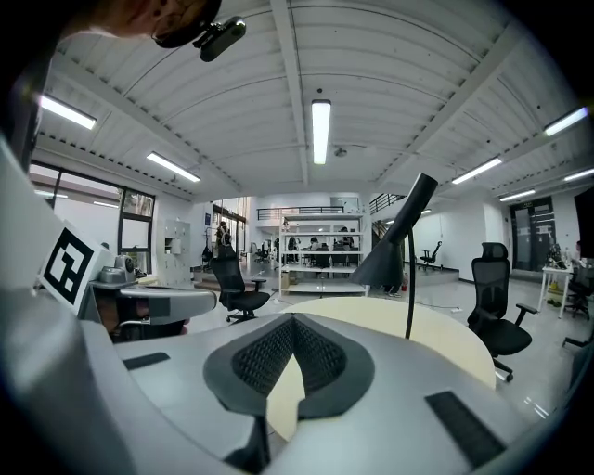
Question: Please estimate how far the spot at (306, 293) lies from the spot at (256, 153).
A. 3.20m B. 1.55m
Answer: A

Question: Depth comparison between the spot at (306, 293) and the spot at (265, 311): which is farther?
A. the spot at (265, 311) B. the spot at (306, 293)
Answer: B

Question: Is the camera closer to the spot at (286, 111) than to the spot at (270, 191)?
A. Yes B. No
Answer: A

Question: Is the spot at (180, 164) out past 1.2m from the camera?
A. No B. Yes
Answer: B

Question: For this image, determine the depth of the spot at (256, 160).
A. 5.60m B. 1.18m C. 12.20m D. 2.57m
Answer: D

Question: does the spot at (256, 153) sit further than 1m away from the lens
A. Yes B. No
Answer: A

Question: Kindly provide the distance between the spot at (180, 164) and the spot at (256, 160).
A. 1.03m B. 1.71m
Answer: B

